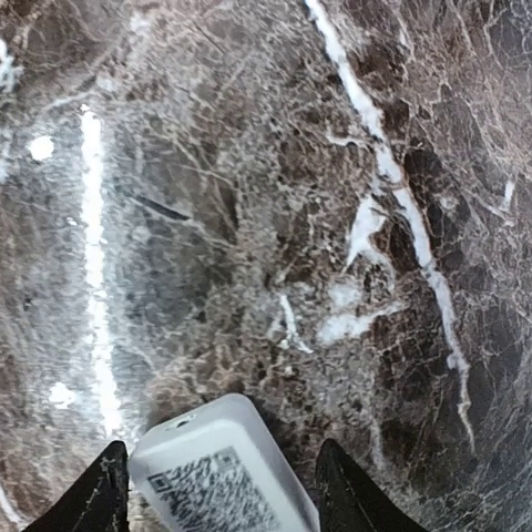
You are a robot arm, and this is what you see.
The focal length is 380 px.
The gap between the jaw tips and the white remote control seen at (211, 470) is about 0.011 m.
